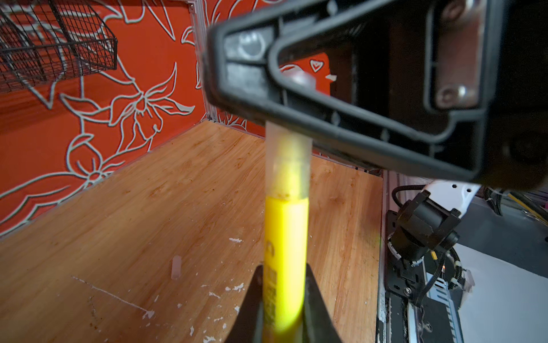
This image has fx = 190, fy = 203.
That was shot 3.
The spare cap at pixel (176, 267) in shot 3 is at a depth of 36.5 cm.
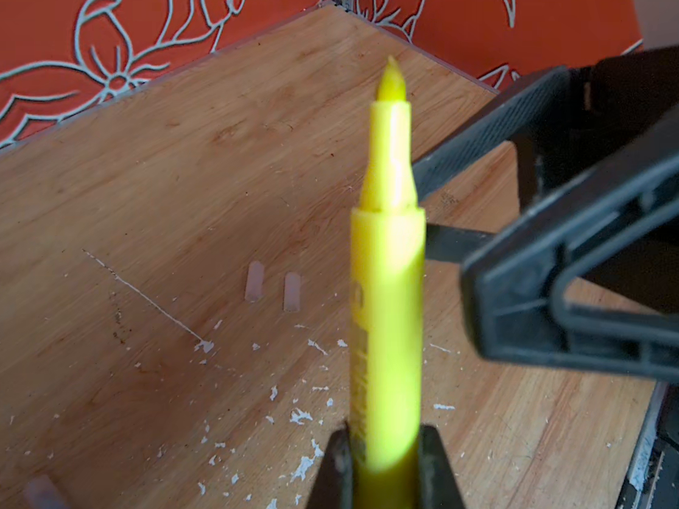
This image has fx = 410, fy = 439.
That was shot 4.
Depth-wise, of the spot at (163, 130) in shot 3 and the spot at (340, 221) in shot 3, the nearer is the spot at (340, 221) in shot 3.
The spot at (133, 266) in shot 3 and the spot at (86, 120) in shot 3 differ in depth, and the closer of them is the spot at (133, 266) in shot 3.
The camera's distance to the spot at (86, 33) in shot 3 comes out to 43.7 cm.
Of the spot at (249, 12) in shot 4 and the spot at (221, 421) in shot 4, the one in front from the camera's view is the spot at (221, 421) in shot 4.
